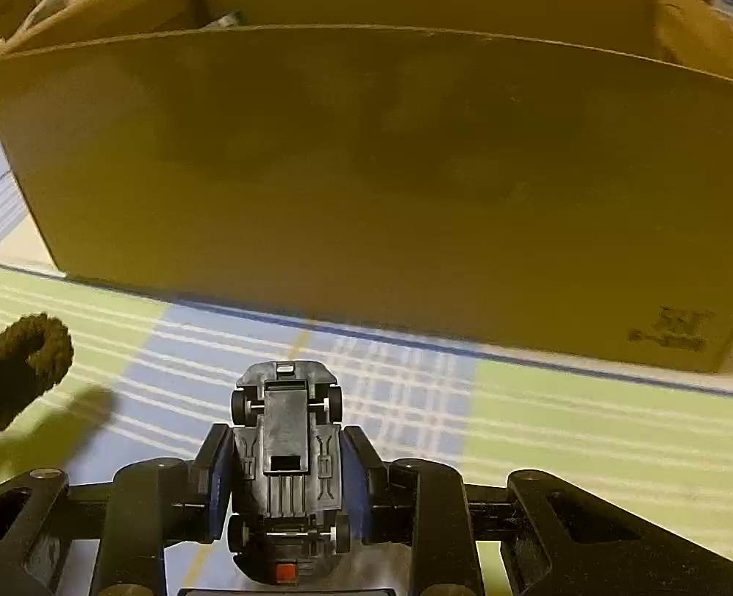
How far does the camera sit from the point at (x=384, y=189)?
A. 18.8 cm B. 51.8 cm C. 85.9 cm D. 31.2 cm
A
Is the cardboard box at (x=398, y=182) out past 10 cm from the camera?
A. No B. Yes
B
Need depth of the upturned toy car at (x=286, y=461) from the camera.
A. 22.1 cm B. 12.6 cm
B
